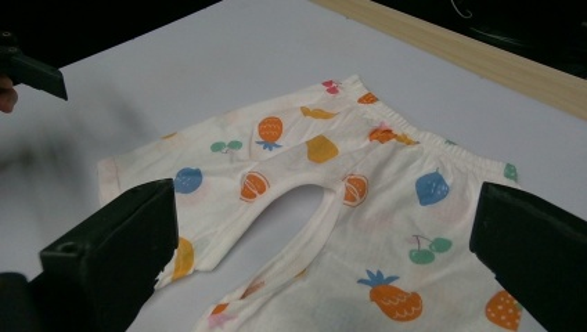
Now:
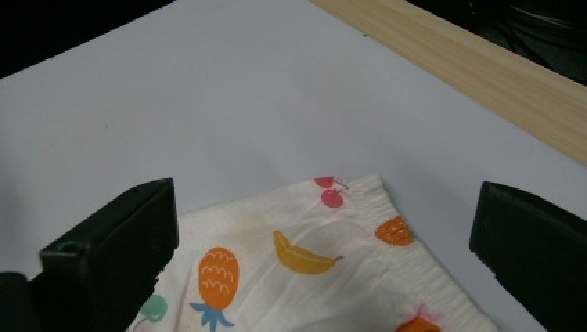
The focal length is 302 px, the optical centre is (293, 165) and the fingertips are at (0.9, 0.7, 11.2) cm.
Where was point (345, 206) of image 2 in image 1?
[340, 93]
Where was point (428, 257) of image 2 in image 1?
[385, 105]
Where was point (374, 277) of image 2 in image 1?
[358, 117]
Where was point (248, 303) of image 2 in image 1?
[289, 136]
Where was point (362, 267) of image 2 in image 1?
[350, 114]
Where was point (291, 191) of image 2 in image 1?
[308, 90]
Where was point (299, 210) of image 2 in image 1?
[314, 97]
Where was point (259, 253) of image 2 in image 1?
[293, 115]
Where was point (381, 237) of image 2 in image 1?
[361, 102]
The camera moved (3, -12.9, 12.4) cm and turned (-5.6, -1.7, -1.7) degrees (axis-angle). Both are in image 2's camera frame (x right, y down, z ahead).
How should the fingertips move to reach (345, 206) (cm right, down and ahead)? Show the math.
In image 1: (340, 93)
Lens distortion: small
Corrected for the turn = (340, 93) rotated by (5.6, 1.7, 1.7) degrees = (353, 62)
Parallax in y = 62 - 206 = -144 px
Pixels from centre = 62 - 165 = -103 px
Depth = (focal length * move down - pixels from centre * move ahead) / parallax = (302 * (-12.9) - (-103) * 12.4) / (-144) = (-3895.8 - (-1277.2)) / (-144) = -2618.6 / (-144) = 18.2 cm
Right of the camera = (x - centre x) * depth / focal length = (345 - 293) * 18.2 / 302 = 3.1 cm
Down from the camera = (y - centre y) * depth / focal length = (206 - 165) * 18.2 / 302 = 2.5 cm
From the fingertips = (right, down, depth) - fingertips = (3.1, 2.5, 18.2) - (0.9, 0.7, 11.2) = (2.2, 1.8, 7.0) cm
Between the fingers? no
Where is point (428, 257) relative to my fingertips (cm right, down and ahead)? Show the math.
In image 1: (385, 105)
Lens distortion: small
Corrected for the turn = (385, 105) rotated by (5.6, 1.7, 1.7) degrees = (400, 76)
Parallax in y = 76 - 257 = -181 px
Pixels from centre = 76 - 165 = -89 px
Depth = (focal length * move down - pixels from centre * move ahead) / parallax = (302 * (-12.9) - (-89) * 12.4) / (-181) = (-3895.8 - (-1103.6)) / (-181) = -2792.2 / (-181) = 15.4 cm
Right of the camera = (x - centre x) * depth / focal length = (428 - 293) * 15.4 / 302 = 6.9 cm
Down from the camera = (y - centre y) * depth / focal length = (257 - 165) * 15.4 / 302 = 4.7 cm
From the fingertips = (right, down, depth) - fingertips = (6.9, 4.7, 15.4) - (0.9, 0.7, 11.2) = (6.0, 4.0, 4.2) cm
Between the fingers? no
